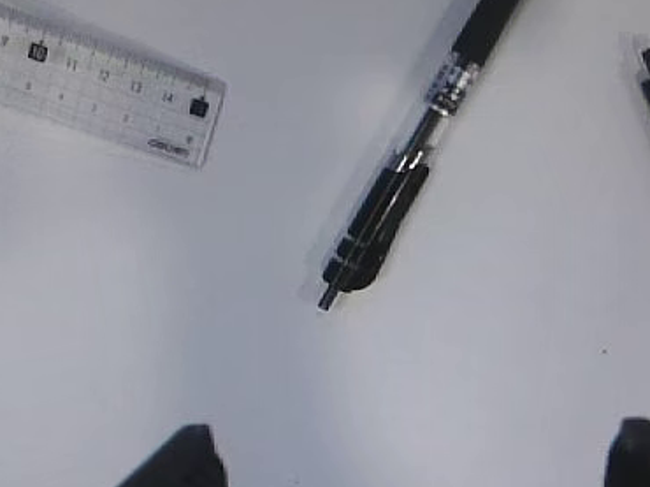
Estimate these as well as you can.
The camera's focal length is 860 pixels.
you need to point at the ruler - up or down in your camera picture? Up
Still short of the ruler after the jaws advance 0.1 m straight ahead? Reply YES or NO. YES
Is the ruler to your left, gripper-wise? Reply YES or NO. YES
